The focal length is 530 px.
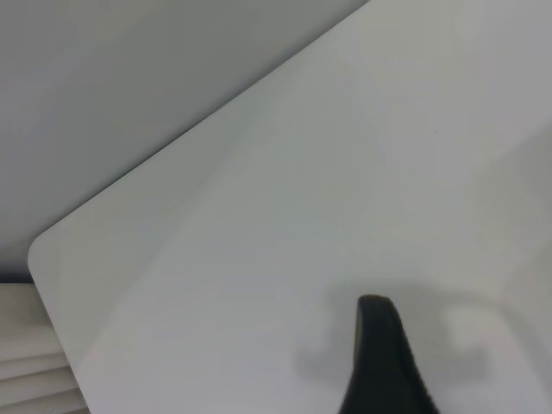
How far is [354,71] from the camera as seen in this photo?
0.549 meters

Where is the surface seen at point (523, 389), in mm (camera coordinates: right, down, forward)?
(206, 151, 456)

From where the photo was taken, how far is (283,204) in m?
0.544

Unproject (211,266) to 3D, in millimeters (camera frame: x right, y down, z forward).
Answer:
(-74, 56, 555)

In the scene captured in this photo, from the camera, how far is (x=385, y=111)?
532 mm

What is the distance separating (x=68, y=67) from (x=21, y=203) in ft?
0.620

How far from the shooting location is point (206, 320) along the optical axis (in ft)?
1.791

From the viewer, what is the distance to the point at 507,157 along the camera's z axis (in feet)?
1.615

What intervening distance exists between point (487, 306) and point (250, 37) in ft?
1.088

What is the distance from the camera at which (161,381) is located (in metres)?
0.547

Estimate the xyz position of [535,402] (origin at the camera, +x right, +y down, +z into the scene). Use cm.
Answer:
(21.4, 16.0, 45.1)

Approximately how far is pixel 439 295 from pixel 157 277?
0.952 ft

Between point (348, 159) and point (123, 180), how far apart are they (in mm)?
256

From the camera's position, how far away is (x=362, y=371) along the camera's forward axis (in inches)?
3.67

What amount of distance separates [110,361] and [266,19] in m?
0.386

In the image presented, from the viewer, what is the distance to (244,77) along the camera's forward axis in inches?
22.07

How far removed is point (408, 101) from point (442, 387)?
0.273 meters

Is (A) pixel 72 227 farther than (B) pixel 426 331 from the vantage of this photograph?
Yes

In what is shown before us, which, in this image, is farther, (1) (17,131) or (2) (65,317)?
(2) (65,317)

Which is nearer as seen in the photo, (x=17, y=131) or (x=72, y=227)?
(x=17, y=131)

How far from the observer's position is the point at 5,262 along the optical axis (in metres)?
0.622
